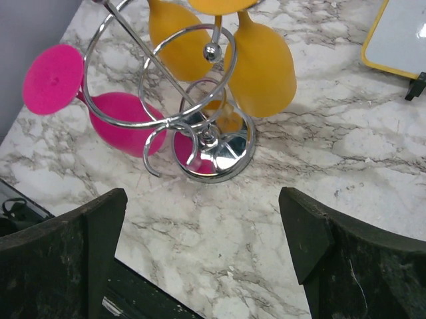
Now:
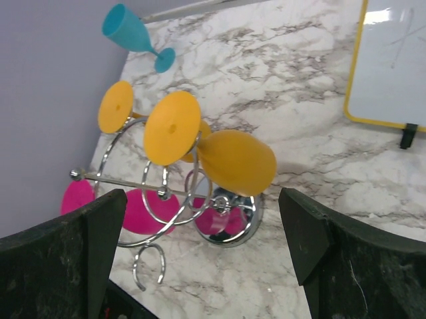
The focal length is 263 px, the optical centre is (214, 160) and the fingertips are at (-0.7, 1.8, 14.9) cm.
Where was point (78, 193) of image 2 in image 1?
[59, 63]
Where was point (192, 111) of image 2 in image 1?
out of view
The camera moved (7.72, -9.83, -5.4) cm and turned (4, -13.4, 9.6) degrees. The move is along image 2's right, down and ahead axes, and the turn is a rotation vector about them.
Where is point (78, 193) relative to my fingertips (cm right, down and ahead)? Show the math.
In image 1: (59, 63)
Lens distortion: small
With the camera's turn undone = (59, 63) rotated by (-4, 13.4, -9.6) degrees = (124, 111)
Shift in y = 111 - 193 = -82 px
Pixels from centre = 111 - 160 = -49 px
Depth = (focal length × move down - pixels from centre × move ahead) / shift = (263 × (-9.83) - (-49) × (-5.4)) / (-82) = (-2585.29 - 264.6) / (-82) = -2849.89 / (-82) = 34.8 cm
Right of the camera = (x - centre x) × depth / focal length = (78 - 214) × 34.8 / 263 = -18.0 cm
Down from the camera = (y - centre y) × depth / focal length = (193 - 160) × 34.8 / 263 = 4.4 cm
From the fingertips = (right, down, depth) - fingertips = (-18.0, 4.4, 34.8) - (-0.7, 1.8, 14.9) = (-17.3, 2.6, 19.9) cm
If I closed now, would that point be between the fingertips? no
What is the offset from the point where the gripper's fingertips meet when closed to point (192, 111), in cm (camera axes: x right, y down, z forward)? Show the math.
In image 1: out of view, so can't triangulate
Depth ≈ 24.0 cm
Right of the camera = (x - centre x) × depth / focal length = (192 - 214) × 24.0 / 263 = -2.0 cm
Down from the camera = (y - centre y) × depth / focal length = (111 - 160) × 24.0 / 263 = -4.5 cm
From the fingertips = (right, down, depth) - fingertips = (-2.0, -4.5, 24.0) - (-0.7, 1.8, 14.9) = (-1.3, -6.3, 9.1) cm
If I closed now, would that point be between the fingertips? no
